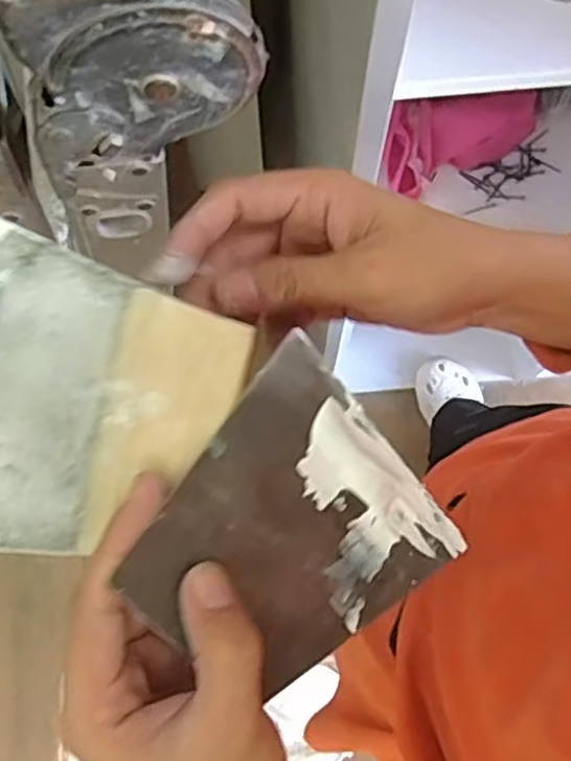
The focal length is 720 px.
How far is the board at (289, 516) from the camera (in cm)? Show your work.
Endpoints: (148, 624), (383, 436)
True span ≈ 10.3 cm
Apparent span = sqrt((383 - 148)^2 + (624 - 436)^2) = 301 px
Depth = focal length * true span / apparent span = 720 * 10.3 / 301 = 24.6 cm
